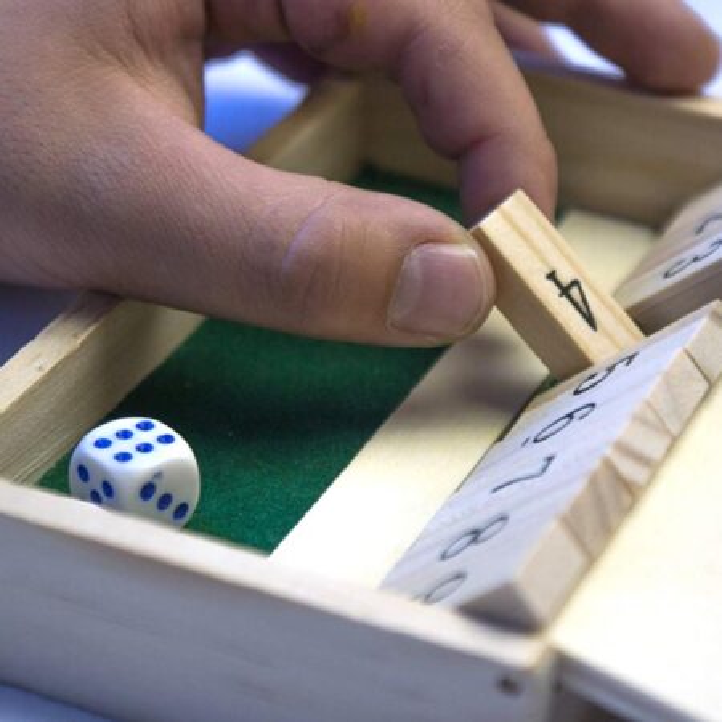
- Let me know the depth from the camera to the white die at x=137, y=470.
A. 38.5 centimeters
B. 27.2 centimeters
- B.
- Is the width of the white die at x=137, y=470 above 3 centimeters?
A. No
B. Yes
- A.
